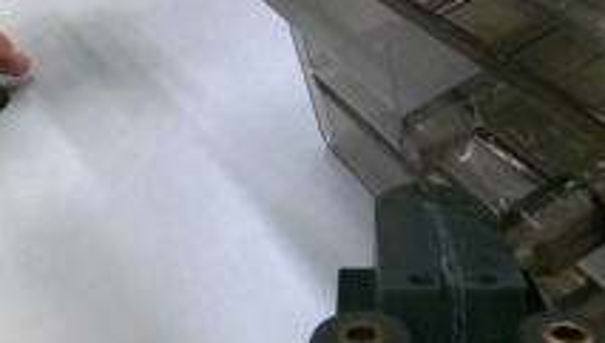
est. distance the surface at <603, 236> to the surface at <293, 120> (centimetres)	18.5
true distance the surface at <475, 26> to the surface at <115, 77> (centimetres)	25.2
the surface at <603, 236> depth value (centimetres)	7.4
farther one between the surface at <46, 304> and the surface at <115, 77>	surface at <115, 77>
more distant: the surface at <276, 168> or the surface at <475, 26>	surface at <276, 168>
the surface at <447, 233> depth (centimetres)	8.4
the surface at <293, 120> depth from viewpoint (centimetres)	25.2
